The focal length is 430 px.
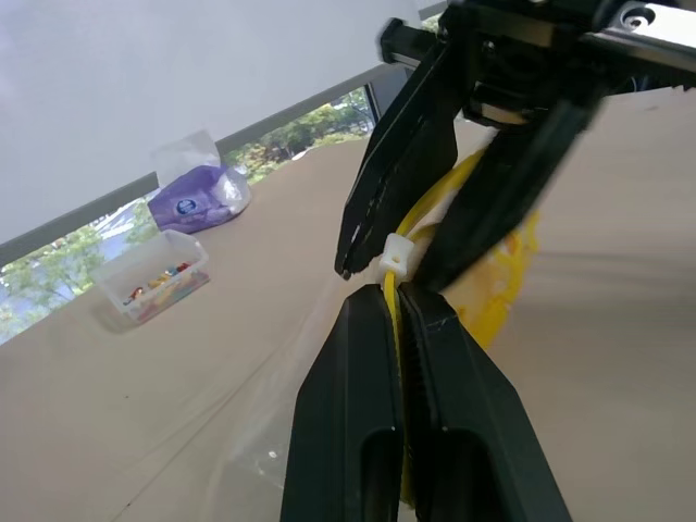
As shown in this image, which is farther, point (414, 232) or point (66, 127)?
point (66, 127)

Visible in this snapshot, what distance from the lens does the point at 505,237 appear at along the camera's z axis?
108mm

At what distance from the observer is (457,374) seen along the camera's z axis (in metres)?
0.065

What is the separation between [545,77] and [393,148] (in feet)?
0.155

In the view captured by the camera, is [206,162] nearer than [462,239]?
No

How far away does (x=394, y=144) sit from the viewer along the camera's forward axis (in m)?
0.119

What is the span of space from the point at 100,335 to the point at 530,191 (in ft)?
1.555

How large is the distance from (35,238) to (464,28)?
784mm

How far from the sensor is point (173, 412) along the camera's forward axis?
11.68 inches

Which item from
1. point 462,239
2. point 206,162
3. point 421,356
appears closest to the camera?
point 421,356

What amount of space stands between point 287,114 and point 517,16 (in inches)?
32.60

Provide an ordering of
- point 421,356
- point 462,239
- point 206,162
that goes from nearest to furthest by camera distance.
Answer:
point 421,356 → point 462,239 → point 206,162

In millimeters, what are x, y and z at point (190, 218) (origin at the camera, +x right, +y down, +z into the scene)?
(-239, -67, 650)

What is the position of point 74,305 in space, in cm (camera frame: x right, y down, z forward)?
(-37.0, 5.8, 57.4)

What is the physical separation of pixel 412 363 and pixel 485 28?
0.099m

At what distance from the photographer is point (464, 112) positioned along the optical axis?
0.141m

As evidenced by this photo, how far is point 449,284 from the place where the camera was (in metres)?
0.106

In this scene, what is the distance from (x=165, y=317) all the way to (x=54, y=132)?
44.1cm

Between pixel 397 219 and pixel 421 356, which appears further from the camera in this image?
pixel 397 219

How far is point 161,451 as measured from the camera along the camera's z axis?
266mm

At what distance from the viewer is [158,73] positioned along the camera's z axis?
738 mm

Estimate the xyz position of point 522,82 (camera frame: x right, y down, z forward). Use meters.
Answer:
(0.051, -0.053, 0.124)

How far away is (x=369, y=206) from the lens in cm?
11.8
